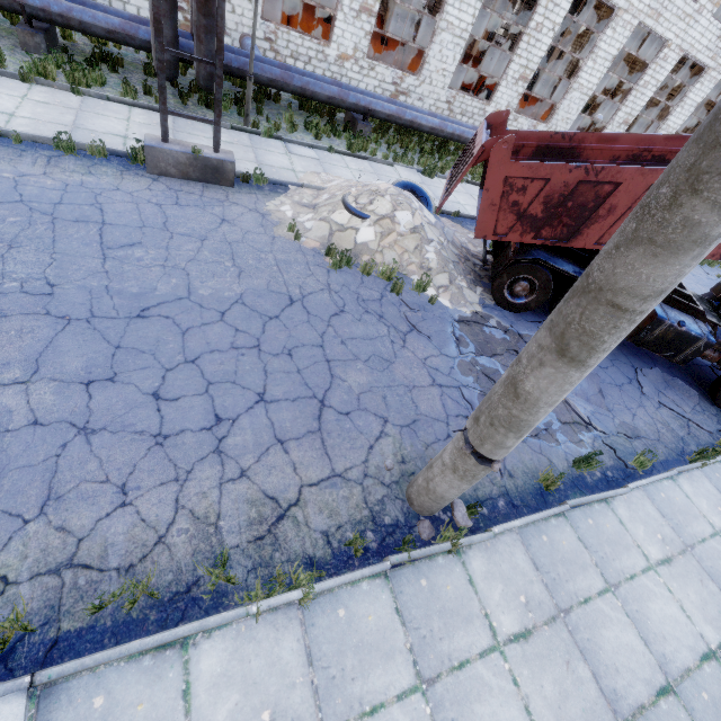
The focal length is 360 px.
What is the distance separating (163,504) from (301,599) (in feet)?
5.59

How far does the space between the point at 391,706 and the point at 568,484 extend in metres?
4.02

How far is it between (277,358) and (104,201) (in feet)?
15.3

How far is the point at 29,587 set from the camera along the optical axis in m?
3.03

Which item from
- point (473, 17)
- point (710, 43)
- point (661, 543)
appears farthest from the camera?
point (710, 43)

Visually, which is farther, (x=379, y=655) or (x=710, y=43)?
(x=710, y=43)

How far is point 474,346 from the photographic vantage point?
7.27 m

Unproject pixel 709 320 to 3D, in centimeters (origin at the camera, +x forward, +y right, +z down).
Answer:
(814, 787, -90)

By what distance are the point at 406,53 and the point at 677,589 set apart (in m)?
23.6

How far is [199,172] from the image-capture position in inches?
314

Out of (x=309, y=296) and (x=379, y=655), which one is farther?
(x=309, y=296)

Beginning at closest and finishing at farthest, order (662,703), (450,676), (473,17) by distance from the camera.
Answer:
(450,676), (662,703), (473,17)

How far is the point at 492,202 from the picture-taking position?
7.00 metres

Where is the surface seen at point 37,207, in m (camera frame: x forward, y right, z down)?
(5.98, -5.35, -2.53)

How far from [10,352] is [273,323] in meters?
3.22

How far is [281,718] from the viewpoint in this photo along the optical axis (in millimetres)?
2994

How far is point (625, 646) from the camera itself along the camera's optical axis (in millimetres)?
4297

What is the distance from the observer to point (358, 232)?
808cm

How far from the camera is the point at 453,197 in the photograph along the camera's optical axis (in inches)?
508

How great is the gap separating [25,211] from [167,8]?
5895mm

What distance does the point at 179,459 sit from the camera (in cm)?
409

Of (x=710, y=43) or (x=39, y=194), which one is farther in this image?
(x=710, y=43)

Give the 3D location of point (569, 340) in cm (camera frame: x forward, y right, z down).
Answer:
(232, 135, -13)
